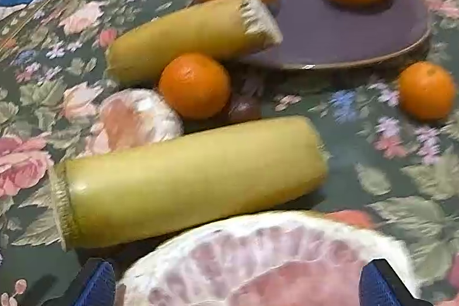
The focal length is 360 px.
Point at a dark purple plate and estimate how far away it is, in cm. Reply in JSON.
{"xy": [322, 33], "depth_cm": 25.1}
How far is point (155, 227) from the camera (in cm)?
13.1
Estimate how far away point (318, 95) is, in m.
0.21
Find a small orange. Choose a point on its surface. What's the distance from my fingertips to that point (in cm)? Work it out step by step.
Where the fingertips would meet: at (238, 272), depth ≈ 12.9 cm
Small orange: at (195, 83), depth ≈ 17.9 cm
Forward = object depth − fingertip depth = 17.9 − 12.9 = 5.0 cm
Right of the fingertips ≈ -2.1 cm
Down from the fingertips ≈ -8.1 cm
Straight-line distance = √(forward² + right² + down²) = √(5.0² + (-2.1)² + (-8.1)²) = 9.7 cm
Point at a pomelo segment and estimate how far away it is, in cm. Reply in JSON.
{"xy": [247, 281], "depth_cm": 12.1}
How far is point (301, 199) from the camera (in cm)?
16.1
